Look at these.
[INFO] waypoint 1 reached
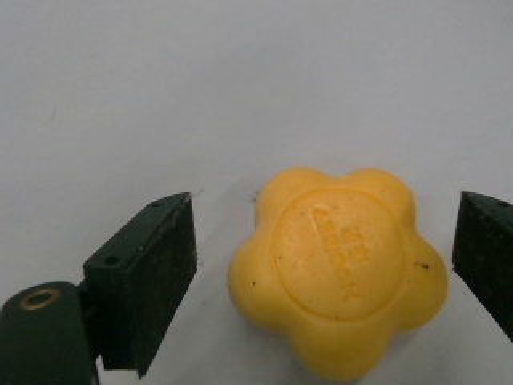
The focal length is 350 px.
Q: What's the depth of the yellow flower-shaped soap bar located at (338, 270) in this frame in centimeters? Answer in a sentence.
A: Measured from the camera, the yellow flower-shaped soap bar located at (338, 270) is 9.5 centimeters away.
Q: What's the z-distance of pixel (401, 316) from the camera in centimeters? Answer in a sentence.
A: The camera's distance to pixel (401, 316) comes out to 9.2 centimeters.
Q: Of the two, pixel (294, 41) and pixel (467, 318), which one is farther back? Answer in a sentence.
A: Of the pair pixel (294, 41) and pixel (467, 318), the one farther out is pixel (294, 41).
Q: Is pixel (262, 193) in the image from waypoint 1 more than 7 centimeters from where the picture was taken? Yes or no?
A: yes
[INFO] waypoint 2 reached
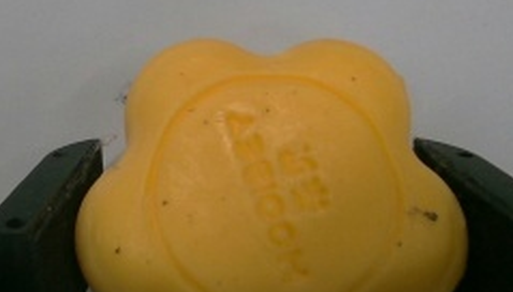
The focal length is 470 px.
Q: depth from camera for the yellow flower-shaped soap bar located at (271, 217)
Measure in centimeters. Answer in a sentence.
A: The estimated depth of the yellow flower-shaped soap bar located at (271, 217) from the camera is 6.2 centimeters.
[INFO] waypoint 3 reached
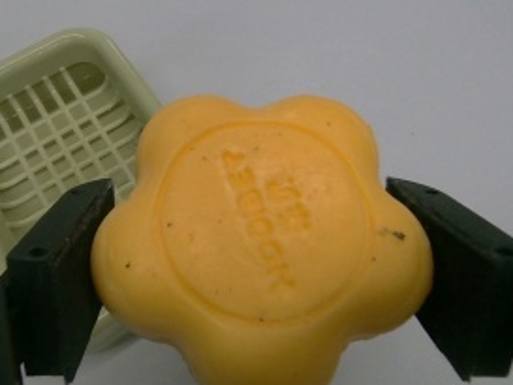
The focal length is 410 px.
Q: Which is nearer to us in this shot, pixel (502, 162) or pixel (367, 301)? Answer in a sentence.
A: Between pixel (367, 301) and pixel (502, 162), the nearer to the camera turns out to be pixel (367, 301).
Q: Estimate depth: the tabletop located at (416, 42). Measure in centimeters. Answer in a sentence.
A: The tabletop located at (416, 42) has a depth from the camera of 22.3 centimeters.
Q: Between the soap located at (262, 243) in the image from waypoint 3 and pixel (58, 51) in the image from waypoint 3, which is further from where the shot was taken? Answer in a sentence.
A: Out of pixel (58, 51) in the image from waypoint 3 and the soap located at (262, 243) in the image from waypoint 3, the one further from the camera is pixel (58, 51) in the image from waypoint 3.
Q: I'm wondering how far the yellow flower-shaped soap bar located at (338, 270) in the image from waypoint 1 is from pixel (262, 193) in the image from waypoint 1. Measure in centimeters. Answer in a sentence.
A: The vector from pixel (262, 193) in the image from waypoint 1 to the yellow flower-shaped soap bar located at (338, 270) in the image from waypoint 1 has a length of 3.5 centimeters.
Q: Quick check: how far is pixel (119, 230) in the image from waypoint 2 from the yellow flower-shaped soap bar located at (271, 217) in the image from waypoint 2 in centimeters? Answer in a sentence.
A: Pixel (119, 230) in the image from waypoint 2 and the yellow flower-shaped soap bar located at (271, 217) in the image from waypoint 2 are 2.0 centimeters apart.
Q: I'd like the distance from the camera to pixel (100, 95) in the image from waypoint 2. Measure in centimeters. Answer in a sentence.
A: The camera is separated from pixel (100, 95) in the image from waypoint 2 by 11.1 centimeters.
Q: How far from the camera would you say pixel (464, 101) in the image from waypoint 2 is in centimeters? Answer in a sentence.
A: Seen from the camera, pixel (464, 101) in the image from waypoint 2 lies at a depth of 12.1 centimeters.
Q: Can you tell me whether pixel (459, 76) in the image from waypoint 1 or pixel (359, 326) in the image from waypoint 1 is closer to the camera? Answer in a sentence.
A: Comparing how far pixel (459, 76) in the image from waypoint 1 and pixel (359, 326) in the image from waypoint 1 are from the camera, the nearer is pixel (359, 326) in the image from waypoint 1.
